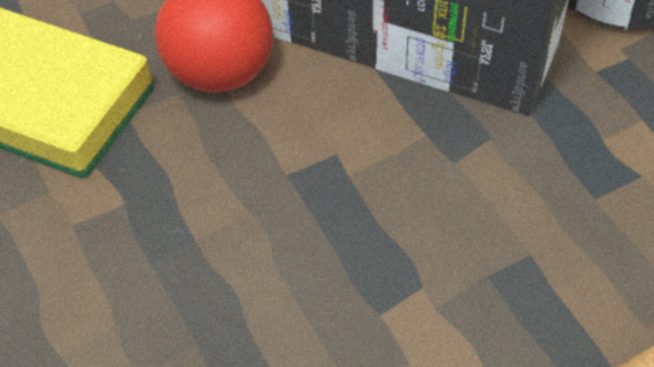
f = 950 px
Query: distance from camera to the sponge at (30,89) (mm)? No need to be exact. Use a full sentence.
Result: The estimated depth of the sponge at (30,89) from the camera is 475 mm.
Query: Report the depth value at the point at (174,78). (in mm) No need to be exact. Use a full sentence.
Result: The camera sees the point at (174,78) at a depth of 510 mm.
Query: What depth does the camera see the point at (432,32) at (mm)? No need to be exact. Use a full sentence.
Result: The camera is separated from the point at (432,32) by 468 mm.
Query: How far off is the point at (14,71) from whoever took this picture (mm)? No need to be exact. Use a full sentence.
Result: From where the picture was taken, the point at (14,71) is about 482 mm away.
